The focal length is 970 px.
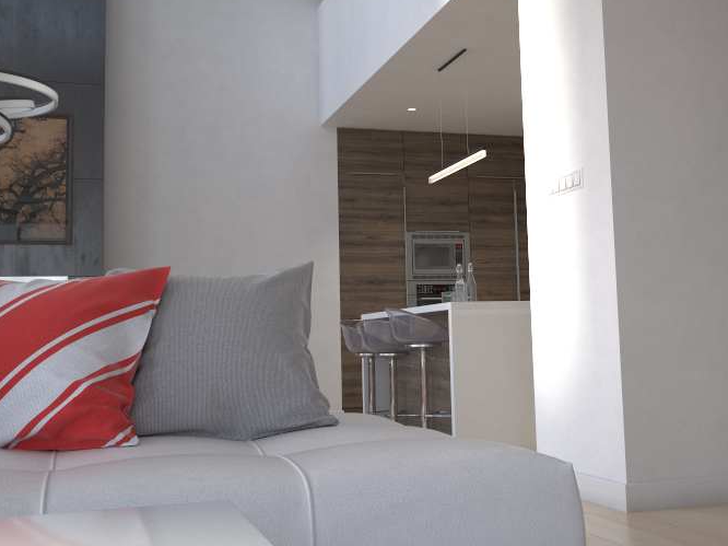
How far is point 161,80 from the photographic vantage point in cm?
798

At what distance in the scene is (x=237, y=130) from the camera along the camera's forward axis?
8114mm

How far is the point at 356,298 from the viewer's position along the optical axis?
27.2 ft

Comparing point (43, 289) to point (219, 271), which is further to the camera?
point (219, 271)

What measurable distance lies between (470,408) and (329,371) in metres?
3.04

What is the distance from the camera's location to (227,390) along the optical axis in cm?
226

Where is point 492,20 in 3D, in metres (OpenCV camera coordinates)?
(0.75, -1.48, 5.59)

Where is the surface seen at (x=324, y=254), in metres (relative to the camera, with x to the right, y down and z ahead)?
(-0.33, -0.16, 8.23)

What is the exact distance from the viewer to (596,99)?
3.70 meters

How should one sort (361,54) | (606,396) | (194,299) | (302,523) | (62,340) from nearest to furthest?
(302,523), (62,340), (194,299), (606,396), (361,54)

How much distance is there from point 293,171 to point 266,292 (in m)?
5.88

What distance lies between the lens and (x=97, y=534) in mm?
1018

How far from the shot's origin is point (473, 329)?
17.3 ft

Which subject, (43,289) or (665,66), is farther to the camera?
(665,66)

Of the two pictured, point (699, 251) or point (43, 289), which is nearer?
point (43, 289)

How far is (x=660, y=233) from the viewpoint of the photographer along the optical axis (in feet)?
11.9

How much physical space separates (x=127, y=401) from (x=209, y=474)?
551 mm

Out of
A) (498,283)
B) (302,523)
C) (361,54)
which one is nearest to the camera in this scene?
(302,523)

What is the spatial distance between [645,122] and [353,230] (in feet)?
15.8

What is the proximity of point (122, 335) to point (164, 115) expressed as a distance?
5992mm

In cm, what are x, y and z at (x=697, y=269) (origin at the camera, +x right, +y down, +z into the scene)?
(129, -1, 367)

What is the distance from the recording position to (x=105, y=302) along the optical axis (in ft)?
7.34

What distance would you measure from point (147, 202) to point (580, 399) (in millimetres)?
4906
